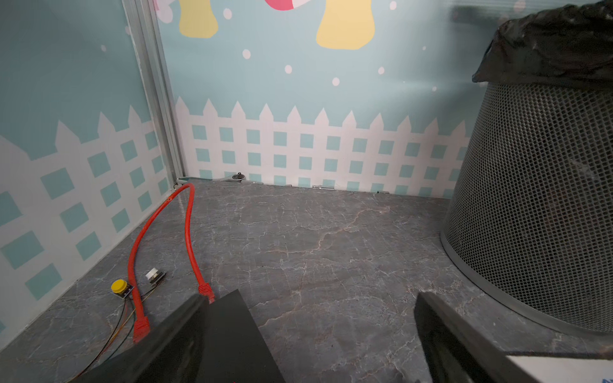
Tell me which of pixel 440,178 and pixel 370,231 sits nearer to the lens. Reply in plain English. That would be pixel 370,231.
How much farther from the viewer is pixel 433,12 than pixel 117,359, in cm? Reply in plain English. Around 20.7 centimetres, I think.
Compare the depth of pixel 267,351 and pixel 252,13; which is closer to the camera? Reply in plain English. It looks like pixel 267,351 is nearer.
